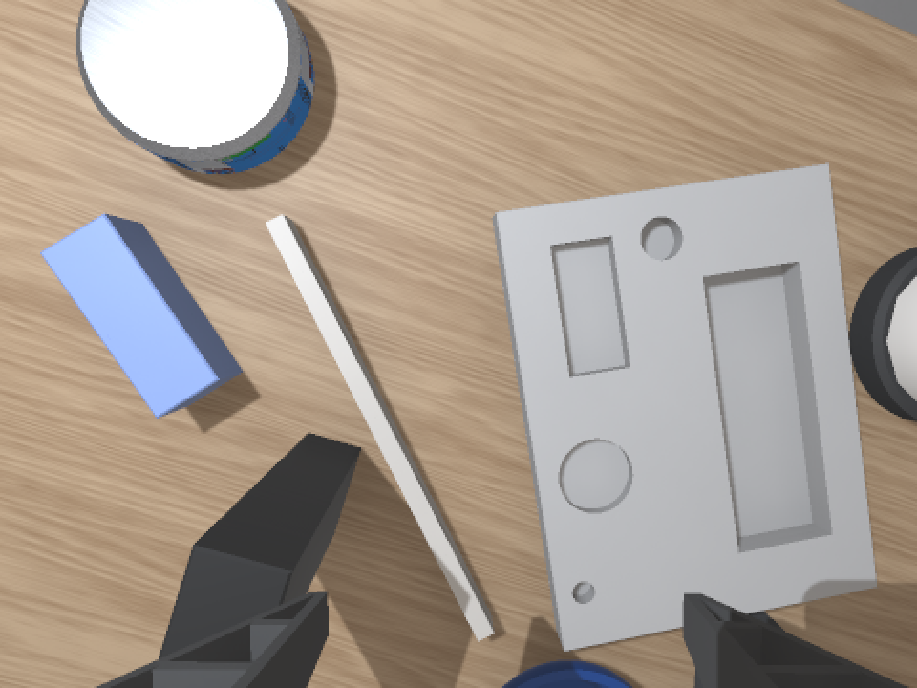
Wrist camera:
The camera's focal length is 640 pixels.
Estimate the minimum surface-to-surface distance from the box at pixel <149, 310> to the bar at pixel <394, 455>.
0.042 meters.
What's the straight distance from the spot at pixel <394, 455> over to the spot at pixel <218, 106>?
0.159 meters.
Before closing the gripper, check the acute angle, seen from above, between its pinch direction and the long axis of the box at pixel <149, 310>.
58°.
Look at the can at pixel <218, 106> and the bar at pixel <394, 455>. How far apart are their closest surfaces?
0.026 meters.
